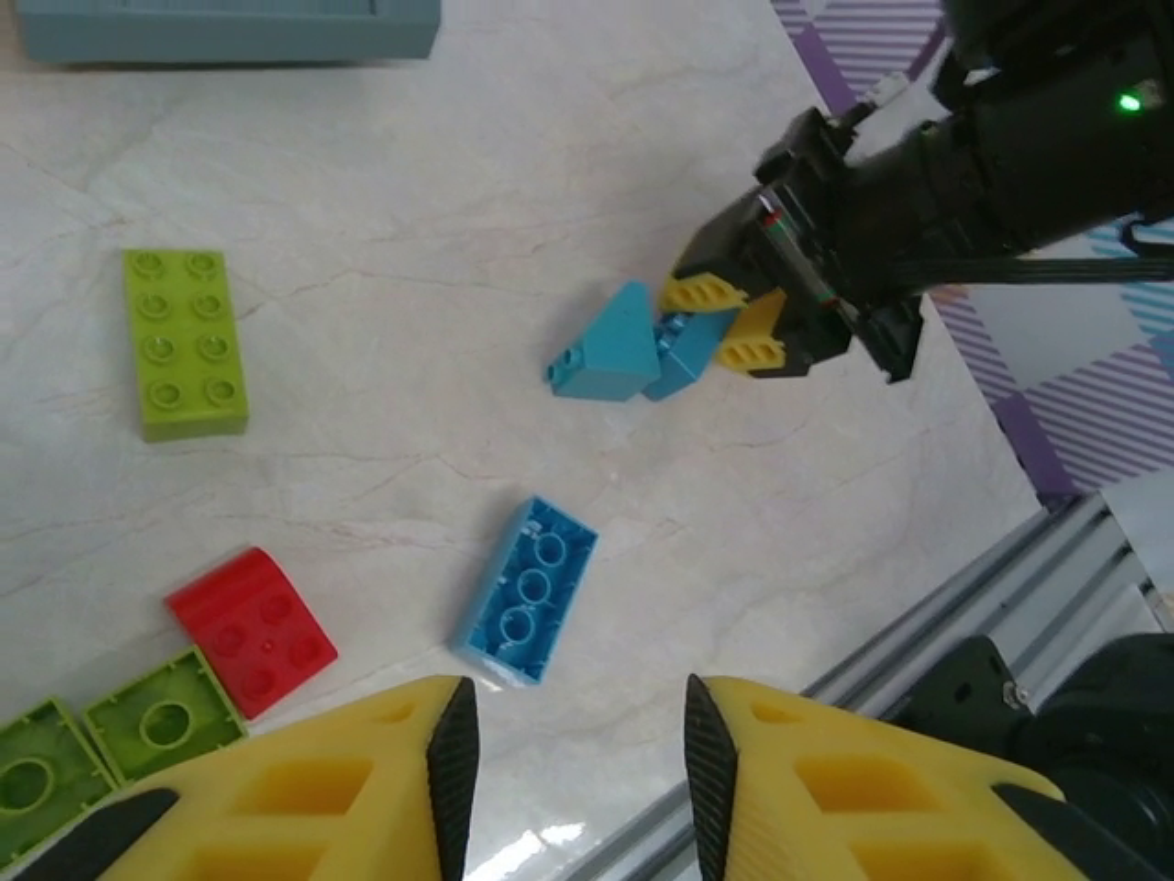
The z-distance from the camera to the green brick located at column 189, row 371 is 23.7 centimetres.
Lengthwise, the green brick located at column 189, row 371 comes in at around 6.5 centimetres.
